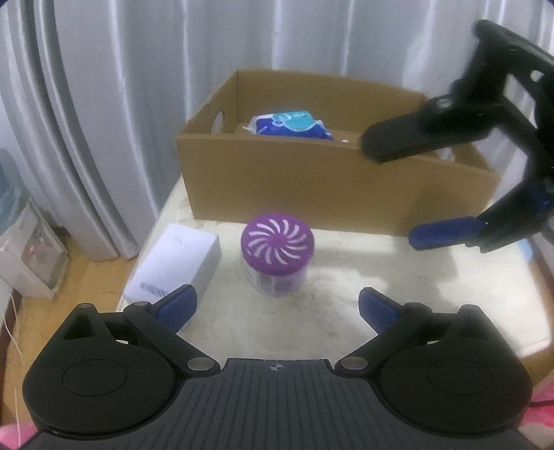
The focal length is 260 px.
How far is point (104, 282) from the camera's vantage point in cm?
76.9

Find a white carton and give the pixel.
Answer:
[177,263]

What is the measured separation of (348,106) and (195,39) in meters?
0.30

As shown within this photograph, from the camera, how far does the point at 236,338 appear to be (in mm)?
165

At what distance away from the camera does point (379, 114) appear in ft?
1.19

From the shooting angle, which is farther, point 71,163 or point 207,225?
point 71,163

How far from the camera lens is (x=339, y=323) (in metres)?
0.17

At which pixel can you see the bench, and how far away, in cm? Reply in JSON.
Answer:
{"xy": [346, 287], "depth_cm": 19.3}

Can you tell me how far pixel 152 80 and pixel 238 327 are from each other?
0.52 m

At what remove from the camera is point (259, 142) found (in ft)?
0.57

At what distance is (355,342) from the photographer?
6.46 inches

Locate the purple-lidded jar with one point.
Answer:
[277,256]

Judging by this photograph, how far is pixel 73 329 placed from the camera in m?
0.07

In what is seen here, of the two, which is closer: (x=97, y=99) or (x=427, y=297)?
(x=427, y=297)

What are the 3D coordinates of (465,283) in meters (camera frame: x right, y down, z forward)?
(0.174, 0.047, 0.192)

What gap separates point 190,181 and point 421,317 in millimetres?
191

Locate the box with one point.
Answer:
(312, 180)

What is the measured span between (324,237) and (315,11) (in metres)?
0.40

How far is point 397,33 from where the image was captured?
0.33 meters

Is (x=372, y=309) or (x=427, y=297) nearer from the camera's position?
(x=372, y=309)

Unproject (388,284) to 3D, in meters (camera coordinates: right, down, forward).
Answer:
(0.090, 0.042, 0.195)
